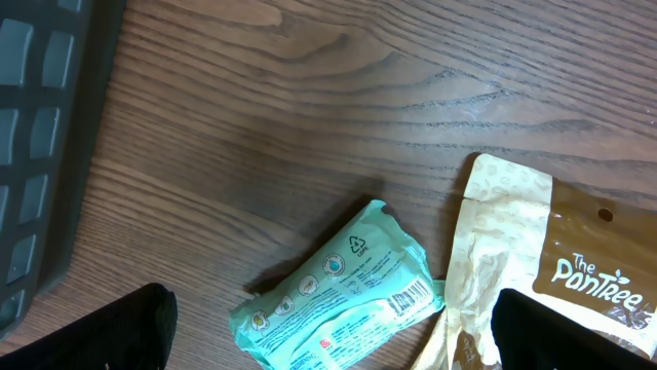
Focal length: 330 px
Question: Is the green packet at pixel [361, 291] inside 5cm of the manipulator's finger tips? Reply YES or NO.
Answer: NO

Question: whats the distance gripper tips -> the brown snack bag at pixel [555, 243]
Answer in centimetres. Reply in plain English.
Answer: Approximately 14.2cm.

